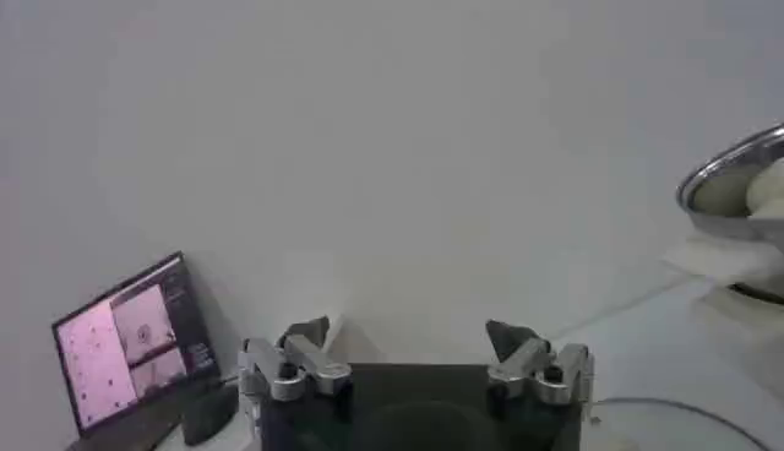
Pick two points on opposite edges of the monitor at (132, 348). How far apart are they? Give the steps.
Real size ~ 24.3 cm
Opposite edges: (107, 292), (154, 397)
Size in the image = sqrt((154 - 107)**2 + (397 - 292)**2) = 115 px
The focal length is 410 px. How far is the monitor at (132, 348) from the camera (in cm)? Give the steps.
Distance = focal length * real size / size in the image = 410 * 24.3 / 115 = 86.6 cm
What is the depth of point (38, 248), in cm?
88.7
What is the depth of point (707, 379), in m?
0.47
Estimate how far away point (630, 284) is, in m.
0.67
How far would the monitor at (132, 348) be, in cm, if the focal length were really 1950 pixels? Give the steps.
Distance = focal length * real size / size in the image = 1950 * 24.3 / 115 = 412.0 cm
